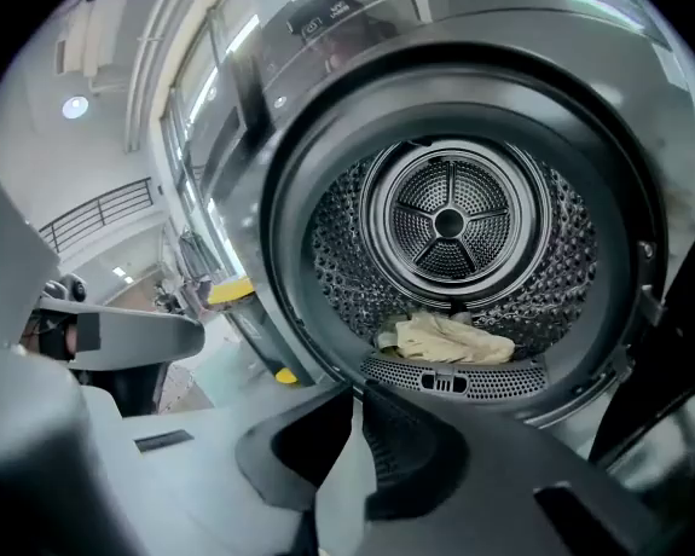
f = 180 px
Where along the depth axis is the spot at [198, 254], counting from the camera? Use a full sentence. Seen from the camera, the spot at [198, 254] lies at a depth of 98 in.
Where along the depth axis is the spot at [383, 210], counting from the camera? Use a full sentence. Seen from the camera, the spot at [383, 210] lies at a depth of 23 in.
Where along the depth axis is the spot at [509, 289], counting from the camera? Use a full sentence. Seen from the camera, the spot at [509, 289] lies at a depth of 17 in.
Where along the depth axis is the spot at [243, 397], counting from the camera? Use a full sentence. Seen from the camera, the spot at [243, 397] lies at a depth of 31 in.
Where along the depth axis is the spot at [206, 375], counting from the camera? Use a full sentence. Seen from the camera, the spot at [206, 375] lies at a depth of 43 in.
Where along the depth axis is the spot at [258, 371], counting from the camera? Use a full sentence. Seen from the camera, the spot at [258, 371] lies at a depth of 38 in.
